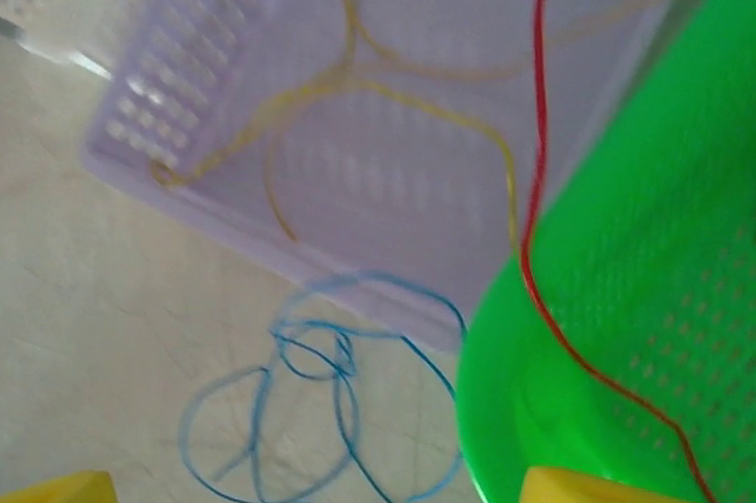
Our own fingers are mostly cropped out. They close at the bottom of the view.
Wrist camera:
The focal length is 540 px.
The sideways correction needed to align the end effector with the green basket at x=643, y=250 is 138 millimeters to the right.
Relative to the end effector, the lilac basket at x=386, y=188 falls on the right.
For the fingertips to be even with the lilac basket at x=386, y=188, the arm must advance 235 millimeters.
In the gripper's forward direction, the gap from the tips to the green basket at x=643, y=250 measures 142 millimeters.
